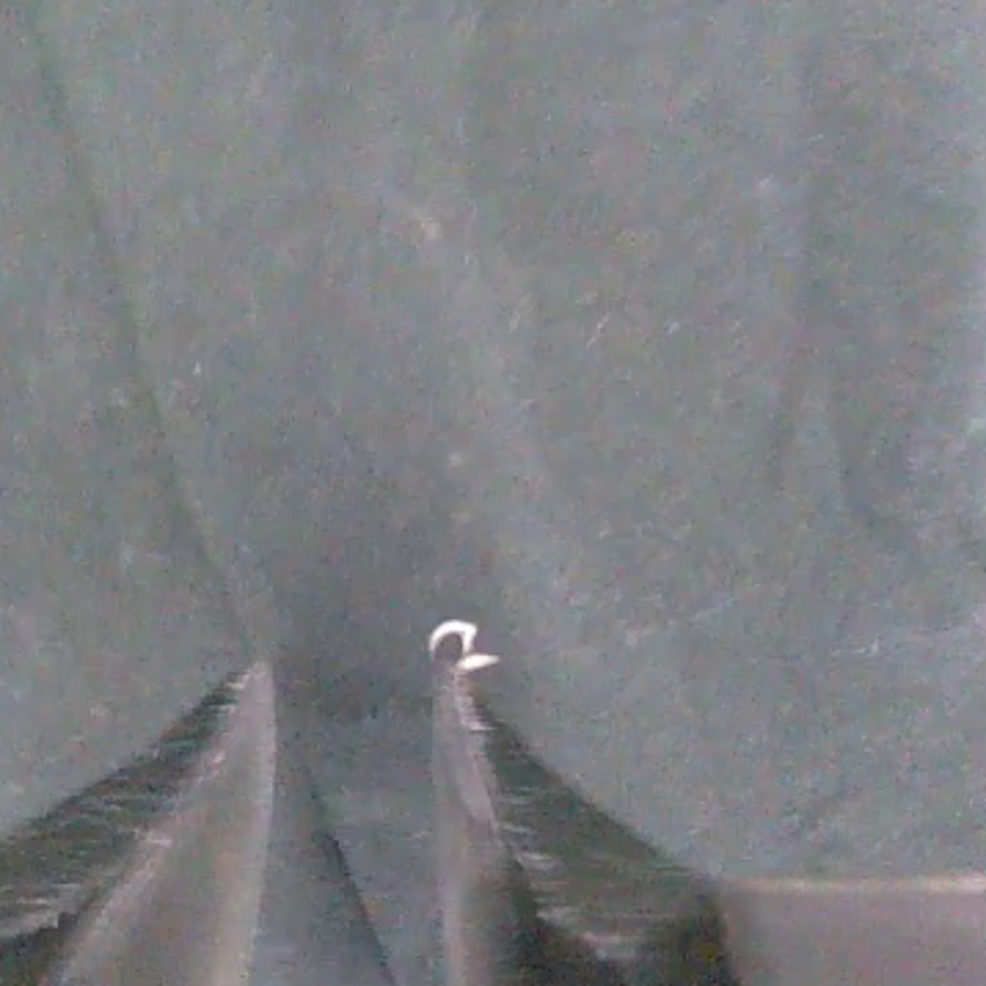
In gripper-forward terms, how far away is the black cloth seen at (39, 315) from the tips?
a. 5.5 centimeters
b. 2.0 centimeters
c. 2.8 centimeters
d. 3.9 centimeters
d.
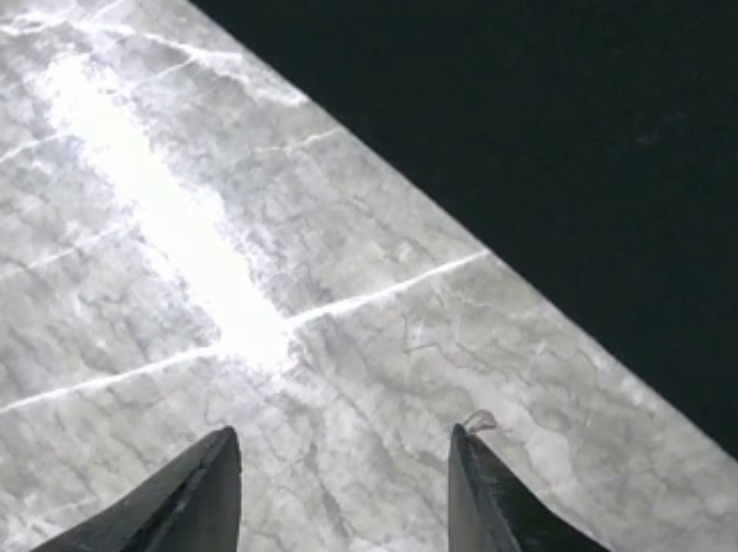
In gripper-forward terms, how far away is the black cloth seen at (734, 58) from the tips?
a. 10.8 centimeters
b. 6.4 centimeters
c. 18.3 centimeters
a.
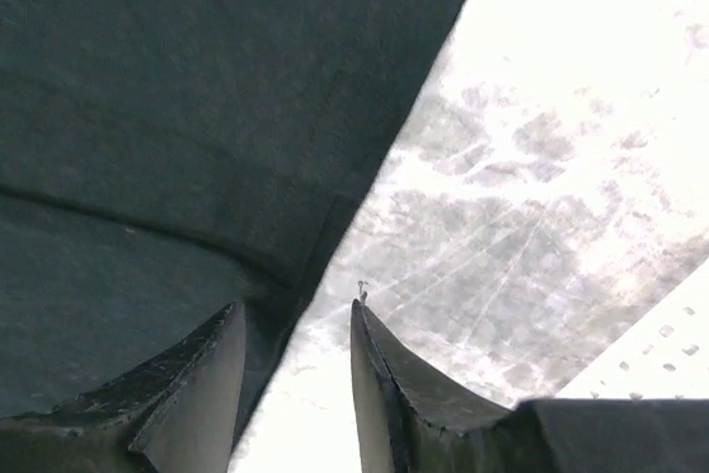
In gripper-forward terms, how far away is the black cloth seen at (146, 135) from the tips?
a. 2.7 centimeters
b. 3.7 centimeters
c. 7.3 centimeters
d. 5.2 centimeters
b.
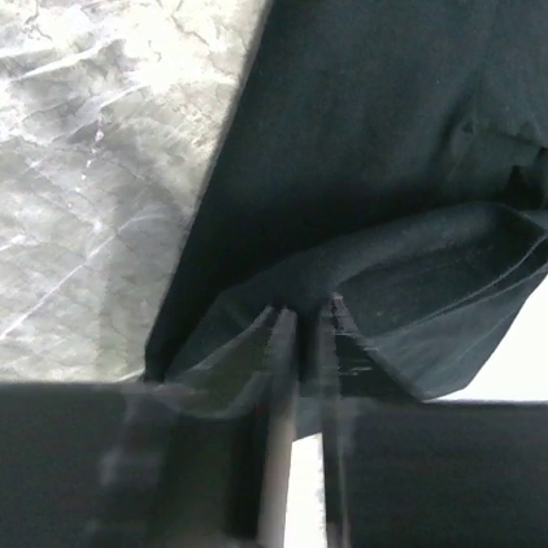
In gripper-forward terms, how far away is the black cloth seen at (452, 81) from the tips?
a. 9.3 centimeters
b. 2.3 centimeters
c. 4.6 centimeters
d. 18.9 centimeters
a.
